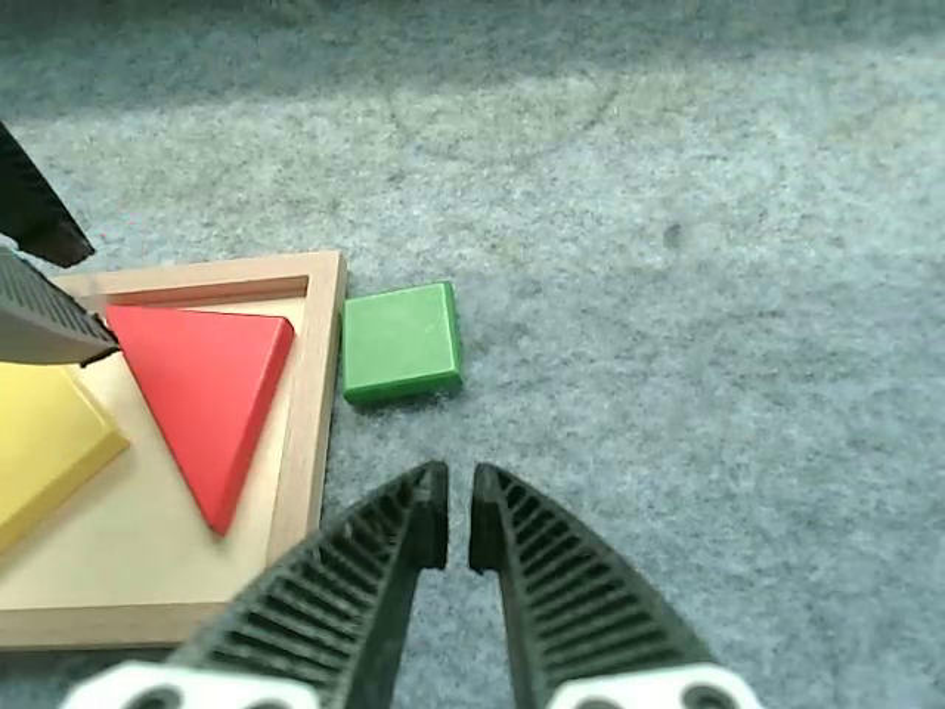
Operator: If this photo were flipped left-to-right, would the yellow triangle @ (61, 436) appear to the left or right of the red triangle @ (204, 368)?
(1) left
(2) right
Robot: (2)
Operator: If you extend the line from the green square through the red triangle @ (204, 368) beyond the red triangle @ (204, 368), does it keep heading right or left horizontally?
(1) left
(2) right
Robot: (1)
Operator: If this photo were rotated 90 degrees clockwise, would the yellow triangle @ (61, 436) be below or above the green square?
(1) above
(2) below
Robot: (1)
